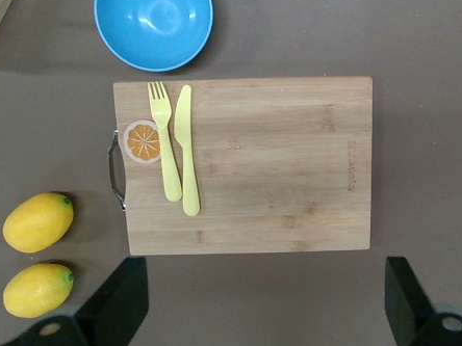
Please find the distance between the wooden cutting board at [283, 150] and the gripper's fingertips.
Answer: Around 36.7 cm
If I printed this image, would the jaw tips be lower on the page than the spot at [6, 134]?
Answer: Yes
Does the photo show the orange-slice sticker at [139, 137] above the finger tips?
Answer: Yes
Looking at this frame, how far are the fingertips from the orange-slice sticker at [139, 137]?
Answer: Around 40.5 cm
